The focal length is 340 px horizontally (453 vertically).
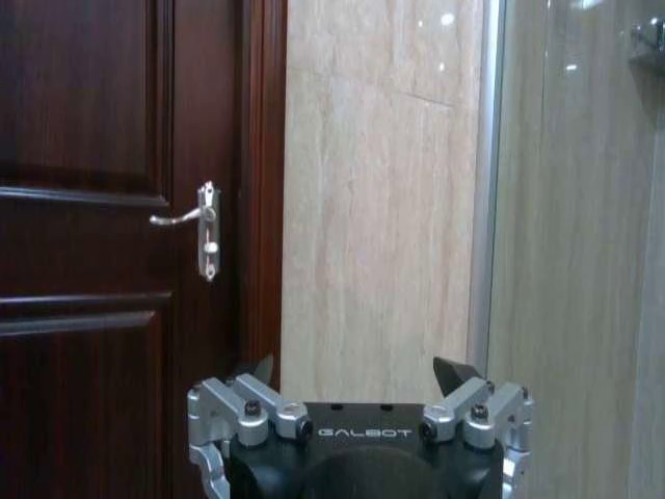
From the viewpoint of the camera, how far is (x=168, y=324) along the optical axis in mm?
658

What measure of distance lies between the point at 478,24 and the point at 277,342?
0.727m

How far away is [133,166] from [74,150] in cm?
9.3

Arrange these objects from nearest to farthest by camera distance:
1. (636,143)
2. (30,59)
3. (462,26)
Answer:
(30,59) < (462,26) < (636,143)

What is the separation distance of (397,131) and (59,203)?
64.6cm

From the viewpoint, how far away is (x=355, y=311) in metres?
0.712

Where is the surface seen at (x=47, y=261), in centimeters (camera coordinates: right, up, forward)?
(-50.1, -1.1, 58.3)

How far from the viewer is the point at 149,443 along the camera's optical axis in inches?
25.75

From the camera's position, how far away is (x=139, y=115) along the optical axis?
630 mm

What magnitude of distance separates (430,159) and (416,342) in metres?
0.316

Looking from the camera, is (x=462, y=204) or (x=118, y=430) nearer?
(x=118, y=430)

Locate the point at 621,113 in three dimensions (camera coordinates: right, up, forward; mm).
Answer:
(927, 338, 1089)

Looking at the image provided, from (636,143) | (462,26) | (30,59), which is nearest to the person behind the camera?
(30,59)

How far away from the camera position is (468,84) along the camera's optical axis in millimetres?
809

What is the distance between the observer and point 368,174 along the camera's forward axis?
2.328 feet

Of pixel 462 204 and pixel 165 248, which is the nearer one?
pixel 165 248

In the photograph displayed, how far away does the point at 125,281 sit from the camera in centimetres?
62.8

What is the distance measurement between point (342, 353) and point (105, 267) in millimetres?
464

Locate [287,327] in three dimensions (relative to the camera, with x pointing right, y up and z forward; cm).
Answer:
(-9.4, -10.9, 65.3)

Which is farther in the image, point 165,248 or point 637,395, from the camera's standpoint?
point 637,395

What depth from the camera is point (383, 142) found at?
28.40 inches

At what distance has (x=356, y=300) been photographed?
2.335ft

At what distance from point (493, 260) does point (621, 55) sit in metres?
0.764
